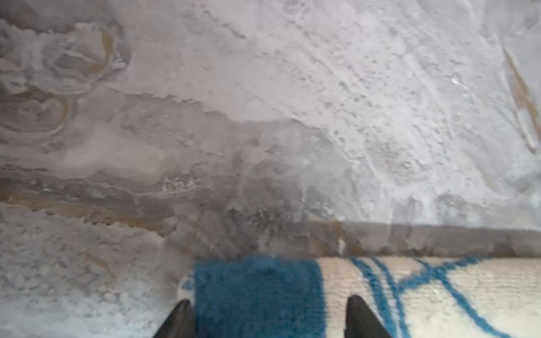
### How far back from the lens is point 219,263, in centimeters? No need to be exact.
Close to 12 cm.

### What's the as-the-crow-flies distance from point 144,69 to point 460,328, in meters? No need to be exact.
Estimated: 0.16 m.

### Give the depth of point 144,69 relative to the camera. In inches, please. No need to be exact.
About 4 in.

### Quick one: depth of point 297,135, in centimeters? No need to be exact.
Depth: 12 cm.

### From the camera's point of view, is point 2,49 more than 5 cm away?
Yes.

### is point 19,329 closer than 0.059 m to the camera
No.

